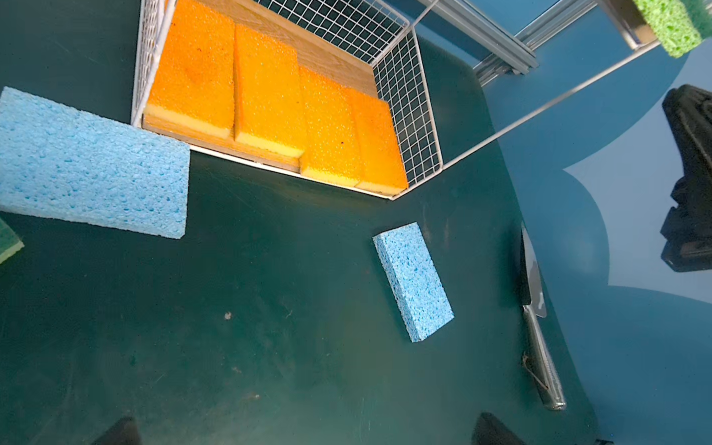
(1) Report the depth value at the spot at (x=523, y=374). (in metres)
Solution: 0.518 m
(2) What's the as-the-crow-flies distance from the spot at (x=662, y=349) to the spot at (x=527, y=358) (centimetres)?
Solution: 24.4 cm
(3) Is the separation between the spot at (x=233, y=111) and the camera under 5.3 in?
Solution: no
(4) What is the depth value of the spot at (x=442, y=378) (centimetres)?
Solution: 40.0 cm
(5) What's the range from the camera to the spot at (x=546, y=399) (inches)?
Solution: 19.8 in
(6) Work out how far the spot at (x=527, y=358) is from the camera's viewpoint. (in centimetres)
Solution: 53.0 cm
